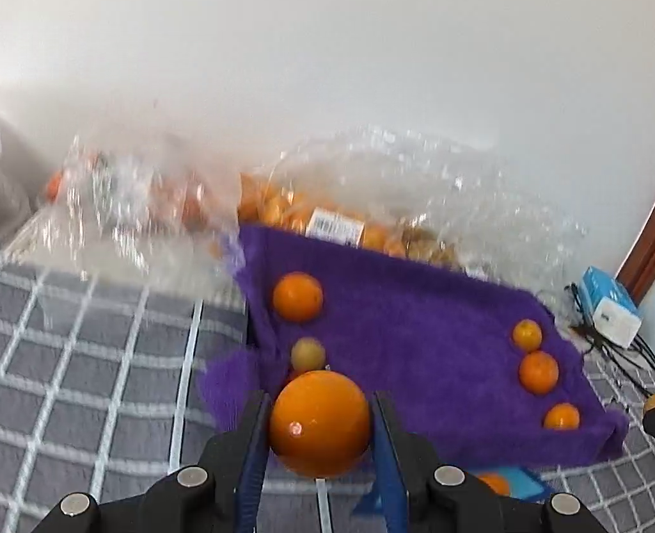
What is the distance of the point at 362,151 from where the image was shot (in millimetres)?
434

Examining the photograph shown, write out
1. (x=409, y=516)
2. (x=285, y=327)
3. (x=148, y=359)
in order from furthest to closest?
(x=285, y=327) > (x=148, y=359) > (x=409, y=516)

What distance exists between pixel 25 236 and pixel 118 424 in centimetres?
23.7

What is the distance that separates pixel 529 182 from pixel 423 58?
25.0 cm

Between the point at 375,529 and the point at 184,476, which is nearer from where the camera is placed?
the point at 184,476

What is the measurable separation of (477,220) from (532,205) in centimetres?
8.6

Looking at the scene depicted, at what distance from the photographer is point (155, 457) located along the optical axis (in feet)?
0.60

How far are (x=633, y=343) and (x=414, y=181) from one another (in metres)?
0.51

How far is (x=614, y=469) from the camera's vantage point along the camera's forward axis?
0.877ft

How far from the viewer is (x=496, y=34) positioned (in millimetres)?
428

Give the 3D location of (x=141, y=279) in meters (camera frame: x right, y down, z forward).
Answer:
(-0.144, 0.008, 0.281)

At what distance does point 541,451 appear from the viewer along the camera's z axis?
245 millimetres

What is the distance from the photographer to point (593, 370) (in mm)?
393

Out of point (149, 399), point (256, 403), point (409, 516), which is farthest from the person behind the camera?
point (149, 399)

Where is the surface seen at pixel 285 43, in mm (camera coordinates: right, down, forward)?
(-48, -270, 419)

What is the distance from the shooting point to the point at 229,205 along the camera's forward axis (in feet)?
1.15

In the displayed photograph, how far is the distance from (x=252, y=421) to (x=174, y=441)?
0.13m

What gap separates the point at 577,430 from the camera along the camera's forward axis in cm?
25.0

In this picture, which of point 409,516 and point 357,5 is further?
point 357,5

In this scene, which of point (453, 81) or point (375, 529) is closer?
point (375, 529)

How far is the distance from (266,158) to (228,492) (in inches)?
18.12

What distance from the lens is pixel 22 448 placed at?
0.15m

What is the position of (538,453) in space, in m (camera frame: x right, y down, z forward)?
(0.164, 0.138, 0.245)
